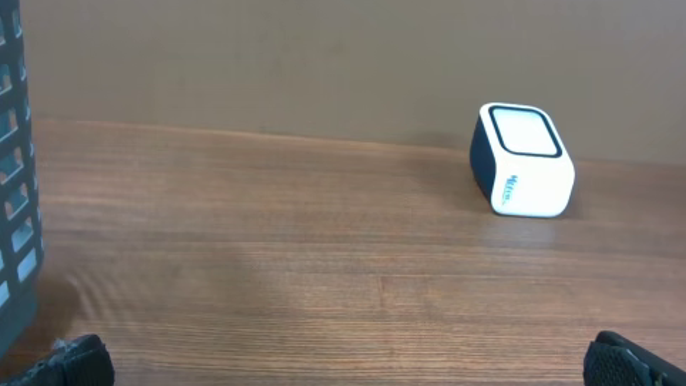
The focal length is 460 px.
Where along the depth axis is the spot at pixel (170, 366), counting from the camera? Answer in meters.

0.294 m

Looking at this photo, what's the depth of the spot at pixel (27, 294)? Answer in meters.

0.302 m

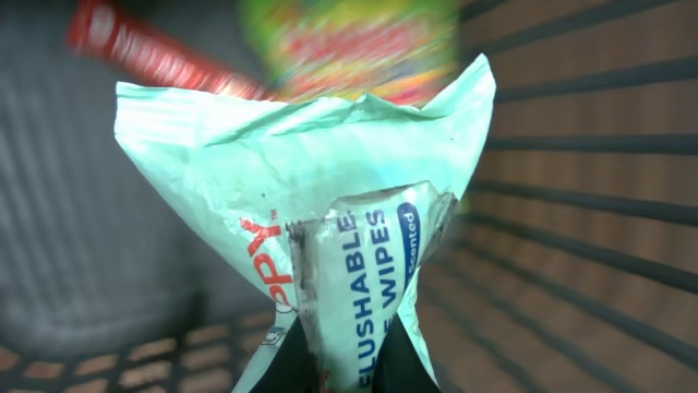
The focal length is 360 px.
Where along the depth axis is the spot at pixel (496, 120), counting from the camera? Answer in meters.

0.278 m

Looking at this photo, what's the depth of the spot at pixel (513, 92)? Answer in meters.

0.260 m

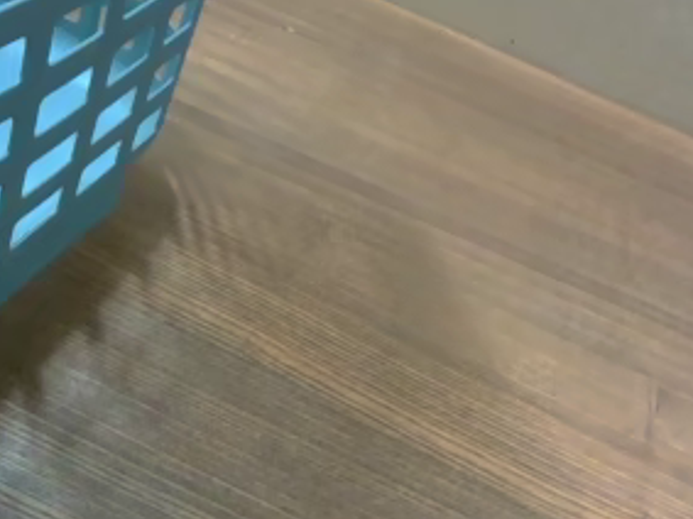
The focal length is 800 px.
Where along the depth axis is the spot at pixel (437, 402), counting from the camera? Answer in meters.

0.320 m

Looking at this photo, what's the depth of the spot at pixel (691, 211)? Answer in meters.

0.511 m

